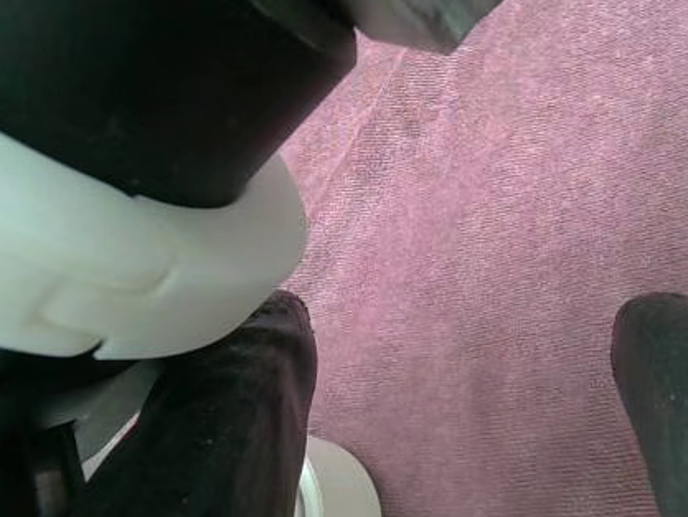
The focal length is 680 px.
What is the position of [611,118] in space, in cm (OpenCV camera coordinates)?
(8.0, -4.2, 19.6)

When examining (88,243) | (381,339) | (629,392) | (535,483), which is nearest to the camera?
(88,243)

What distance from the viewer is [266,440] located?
0.066m

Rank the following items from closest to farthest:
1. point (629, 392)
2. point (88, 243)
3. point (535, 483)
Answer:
point (88, 243) → point (629, 392) → point (535, 483)

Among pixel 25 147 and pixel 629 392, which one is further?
pixel 629 392

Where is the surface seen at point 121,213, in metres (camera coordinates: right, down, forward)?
(-0.019, -0.004, 0.059)

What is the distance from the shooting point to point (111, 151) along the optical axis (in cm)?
5.9

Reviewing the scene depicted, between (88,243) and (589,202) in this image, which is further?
(589,202)

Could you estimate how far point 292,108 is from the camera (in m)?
0.064

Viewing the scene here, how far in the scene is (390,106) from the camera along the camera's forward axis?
262mm

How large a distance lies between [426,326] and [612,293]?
0.059m

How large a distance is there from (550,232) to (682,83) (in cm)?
5.6

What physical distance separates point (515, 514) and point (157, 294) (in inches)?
5.25

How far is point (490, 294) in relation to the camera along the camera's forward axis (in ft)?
0.652

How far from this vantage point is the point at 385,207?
24.5cm

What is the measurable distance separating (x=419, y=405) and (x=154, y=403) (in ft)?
0.462

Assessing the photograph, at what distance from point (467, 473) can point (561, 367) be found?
0.126ft

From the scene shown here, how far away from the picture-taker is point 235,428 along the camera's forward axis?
0.063 meters

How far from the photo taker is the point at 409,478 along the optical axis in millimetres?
190

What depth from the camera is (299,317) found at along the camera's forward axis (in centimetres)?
8.4

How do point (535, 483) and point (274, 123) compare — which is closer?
point (274, 123)

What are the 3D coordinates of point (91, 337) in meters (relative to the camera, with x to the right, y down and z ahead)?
(-0.023, 0.007, 0.063)
